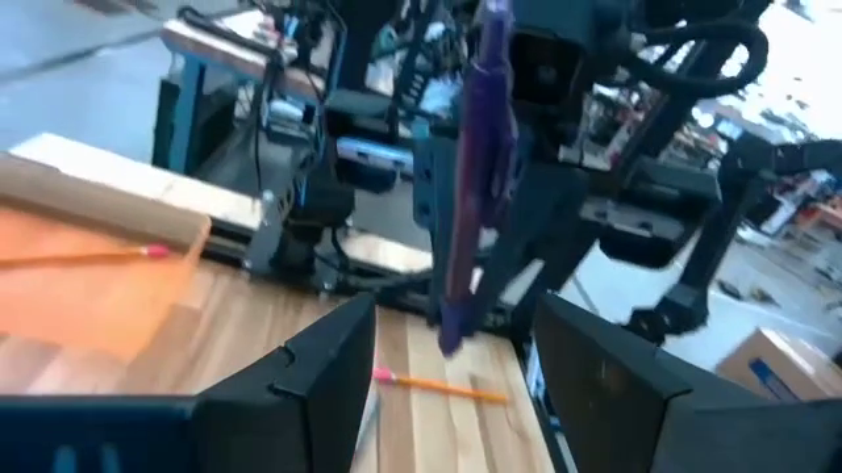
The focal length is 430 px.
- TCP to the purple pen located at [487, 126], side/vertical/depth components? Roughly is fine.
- 7 millimetres right, 45 millimetres up, 20 millimetres forward.
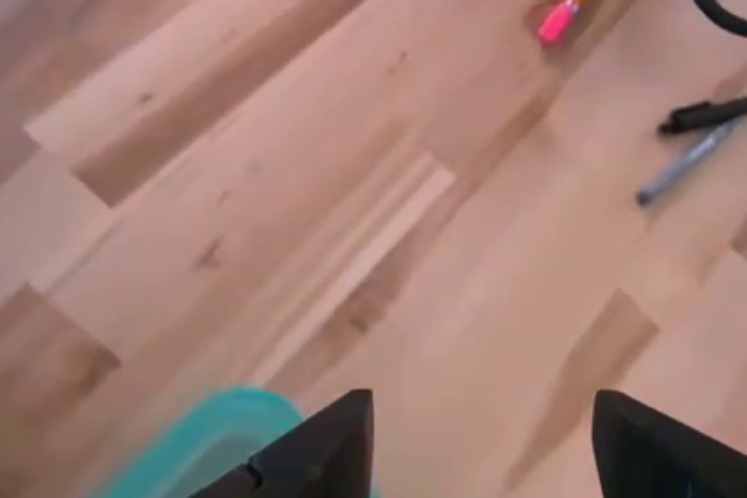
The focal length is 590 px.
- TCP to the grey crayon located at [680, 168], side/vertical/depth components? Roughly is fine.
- 118 millimetres right, 24 millimetres up, 229 millimetres forward.
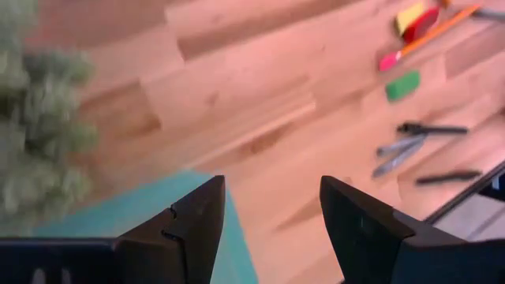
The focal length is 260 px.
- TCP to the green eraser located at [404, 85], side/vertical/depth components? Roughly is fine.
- 176 millimetres right, 17 millimetres up, 226 millimetres forward.
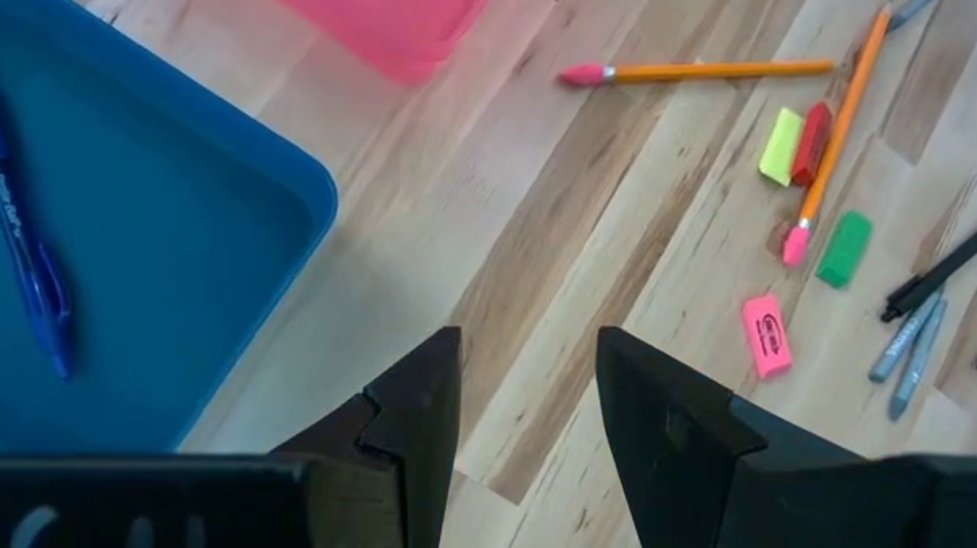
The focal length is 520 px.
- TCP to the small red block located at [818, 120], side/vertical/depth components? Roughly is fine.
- 193 millimetres right, 29 millimetres up, 238 millimetres forward.
